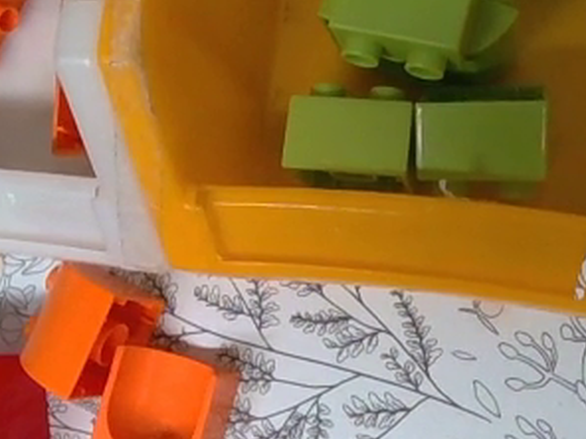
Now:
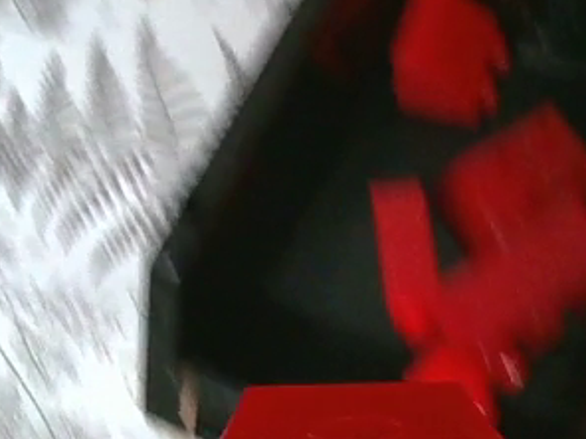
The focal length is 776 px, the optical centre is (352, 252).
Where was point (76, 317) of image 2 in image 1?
out of view
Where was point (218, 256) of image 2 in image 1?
out of view
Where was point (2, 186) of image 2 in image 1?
out of view
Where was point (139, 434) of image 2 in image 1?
out of view
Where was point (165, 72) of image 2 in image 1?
out of view
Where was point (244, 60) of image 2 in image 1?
out of view
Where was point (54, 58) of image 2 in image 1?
out of view
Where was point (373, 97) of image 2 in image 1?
out of view
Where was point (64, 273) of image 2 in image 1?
out of view
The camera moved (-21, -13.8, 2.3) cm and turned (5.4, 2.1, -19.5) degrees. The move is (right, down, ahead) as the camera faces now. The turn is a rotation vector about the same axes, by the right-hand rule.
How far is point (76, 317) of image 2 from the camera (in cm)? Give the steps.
In image 1: out of view, so can't triangulate
Depth ≈ 27.1 cm
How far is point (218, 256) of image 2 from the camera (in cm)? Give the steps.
In image 1: out of view, so can't triangulate
Depth ≈ 20.7 cm
